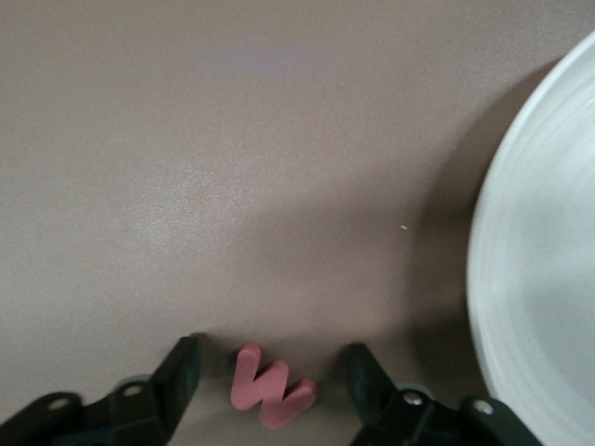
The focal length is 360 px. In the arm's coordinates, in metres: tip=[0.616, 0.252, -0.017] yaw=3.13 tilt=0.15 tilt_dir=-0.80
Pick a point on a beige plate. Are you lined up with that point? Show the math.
Beige plate: at (545, 279)
Where the gripper would land: (276, 355)
Error right in the picture ≈ 0.107 m
Error up in the picture ≈ 0.037 m
Picture right, in the arm's axes = (cos(yaw), sin(yaw)) = (cos(3.13), sin(3.13)) = (-1.000, 0.012)
Picture up, in the arm's axes = (-sin(yaw), cos(yaw)) = (-0.012, -1.000)
Move = error right × picture right + error up × picture up = 0.107 × (-1.000, 0.012) + 0.037 × (-0.012, -1.000) = (-0.107, -0.036) m
Target = tip + move = (0.616, 0.252) + (-0.107, -0.036) = (0.509, 0.216) m
Length of the move = √((-0.107)² + (-0.036)²) = 0.113 m
Lined up (within 0.02 m)? 0.113 ≥ 0.02, so no
